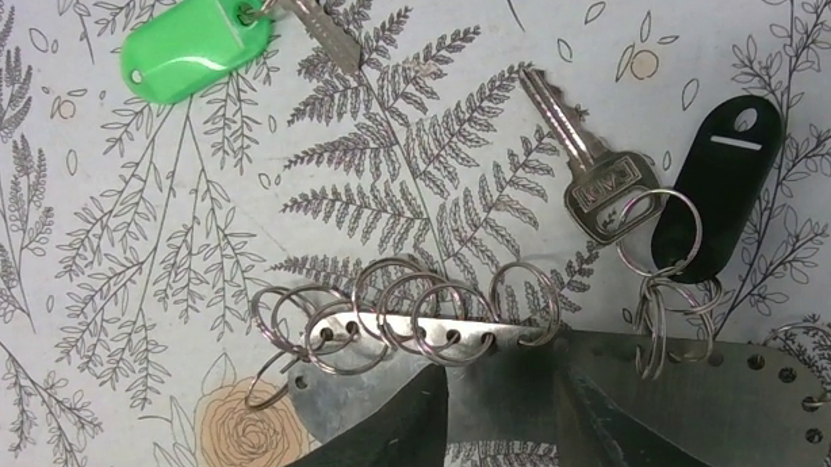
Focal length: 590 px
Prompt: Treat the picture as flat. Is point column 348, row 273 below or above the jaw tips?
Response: In the picture, point column 348, row 273 is above the jaw tips.

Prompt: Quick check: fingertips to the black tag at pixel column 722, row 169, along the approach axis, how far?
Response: Along the tool axis, the black tag at pixel column 722, row 169 sits beyond the tool tip by 1.4 inches.

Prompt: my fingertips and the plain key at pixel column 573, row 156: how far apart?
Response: Right now, the plain key at pixel column 573, row 156 is 2.4 inches from the gripper tips.

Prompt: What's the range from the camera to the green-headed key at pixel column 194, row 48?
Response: The photo places the green-headed key at pixel column 194, row 48 at a depth of 6.6 inches.

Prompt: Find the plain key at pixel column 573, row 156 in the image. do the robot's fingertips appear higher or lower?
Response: The robot's fingertips are lower in the image.

